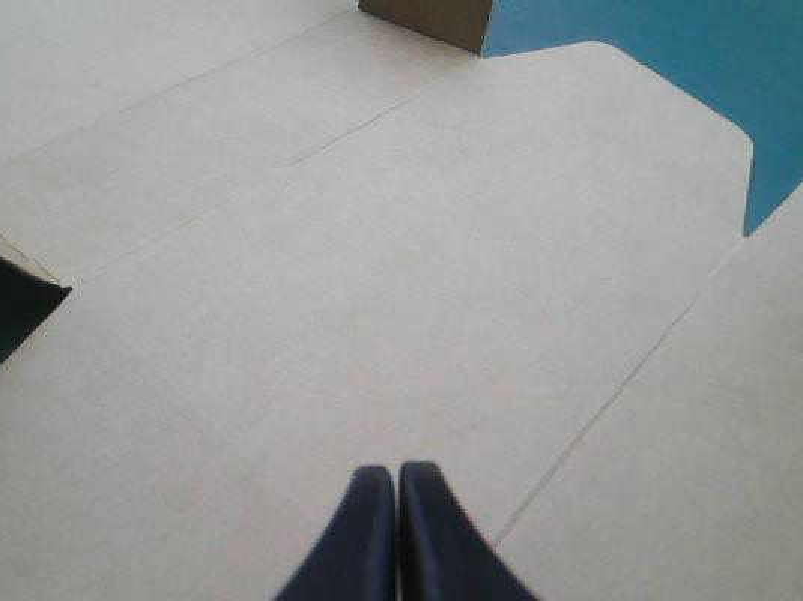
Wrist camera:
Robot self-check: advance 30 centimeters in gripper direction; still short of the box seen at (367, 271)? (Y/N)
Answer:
N
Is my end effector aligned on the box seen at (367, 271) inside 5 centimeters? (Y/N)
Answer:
Y
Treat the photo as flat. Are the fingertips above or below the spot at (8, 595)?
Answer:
above
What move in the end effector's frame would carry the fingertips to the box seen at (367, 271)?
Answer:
1.0 centimeters left, 2.6 centimeters down, 22.5 centimeters forward
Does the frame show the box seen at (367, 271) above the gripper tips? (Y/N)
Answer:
Y
